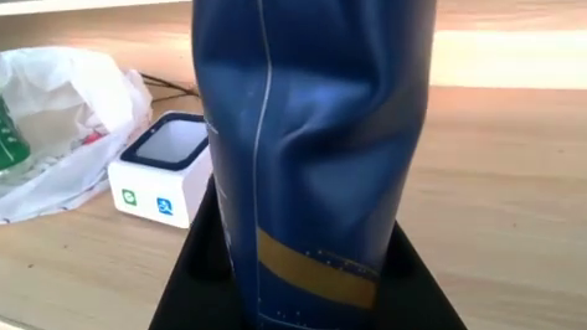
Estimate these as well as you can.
> please estimate depth for the tube near (314,123)
(Unit: meters) Return JSON.
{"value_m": 0.053}
> Let me check the distance from point (542,251) to the tube near (314,123). (Unit: meters) Return JSON.
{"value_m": 0.365}
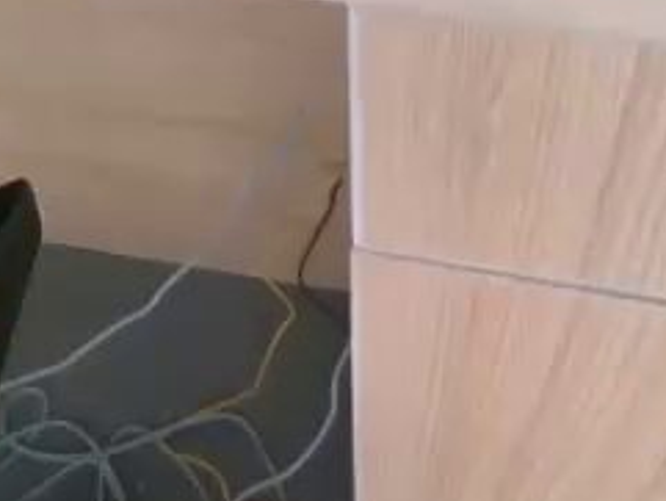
> please estimate depth for point (150,181)
(Unit: meters) Return JSON.
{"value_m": 1.279}
> Let me check the distance from point (559,120) to point (150,181). (Unit: meters) Return JSON.
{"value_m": 1.052}
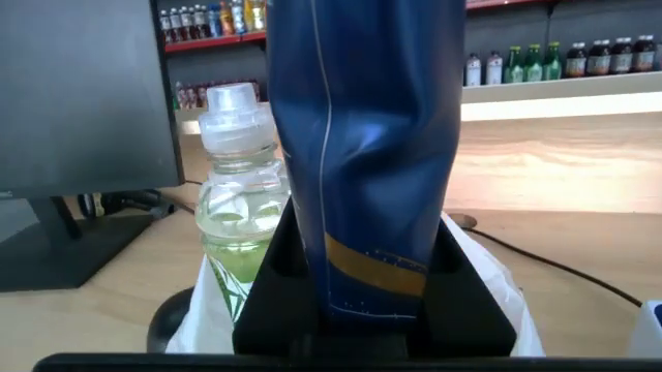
> please estimate depth for the bag near (497,279)
(Unit: meters) Return JSON.
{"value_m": 0.301}
> Let me check the distance from the pouch near (372,154) to the bag near (497,279). (Unit: meters) Return JSON.
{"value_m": 0.298}
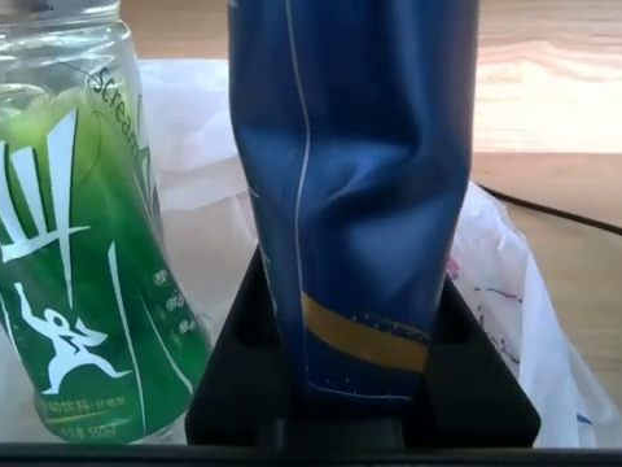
> please estimate depth for the green bottle near (42,227)
(Unit: meters) Return JSON.
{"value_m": 0.123}
> Let me check the distance from point (605,123) to the white bag near (542,363). (Unit: meters) Return JSON.
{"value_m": 0.356}
